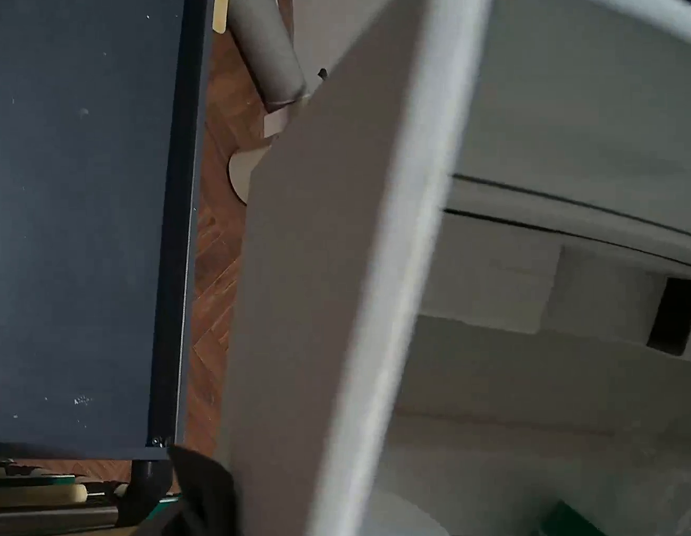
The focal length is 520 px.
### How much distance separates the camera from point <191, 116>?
58.2 cm

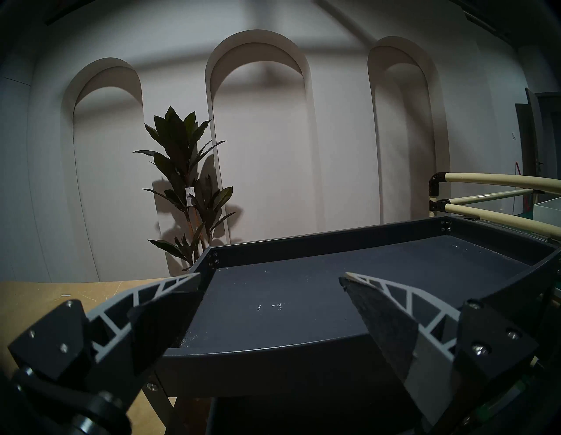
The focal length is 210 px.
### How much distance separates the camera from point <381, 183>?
196.3 cm

